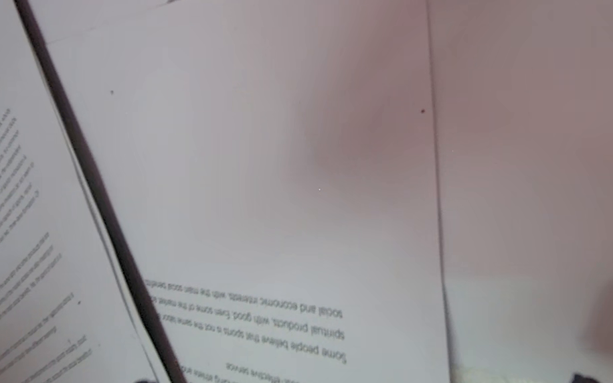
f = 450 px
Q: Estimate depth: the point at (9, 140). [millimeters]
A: 255
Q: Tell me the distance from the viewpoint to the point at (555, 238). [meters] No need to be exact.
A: 0.10
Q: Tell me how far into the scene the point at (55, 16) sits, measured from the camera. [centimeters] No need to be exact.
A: 22
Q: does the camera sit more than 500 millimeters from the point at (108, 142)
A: no
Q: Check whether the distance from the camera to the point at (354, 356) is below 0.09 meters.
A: no
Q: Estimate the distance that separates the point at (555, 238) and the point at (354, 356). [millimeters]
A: 71
